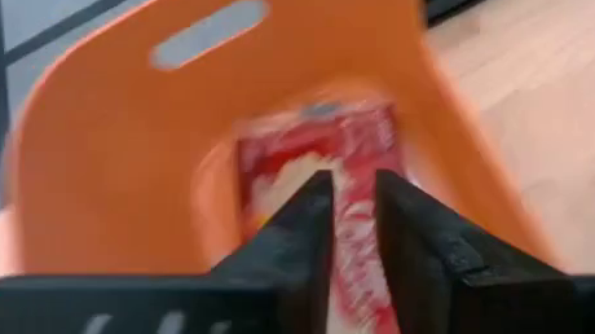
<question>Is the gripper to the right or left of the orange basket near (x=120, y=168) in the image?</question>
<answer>Right.</answer>
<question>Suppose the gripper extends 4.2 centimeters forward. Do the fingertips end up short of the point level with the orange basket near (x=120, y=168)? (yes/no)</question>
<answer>Yes.</answer>
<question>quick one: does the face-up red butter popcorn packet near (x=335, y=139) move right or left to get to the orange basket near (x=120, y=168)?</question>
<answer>Left.</answer>
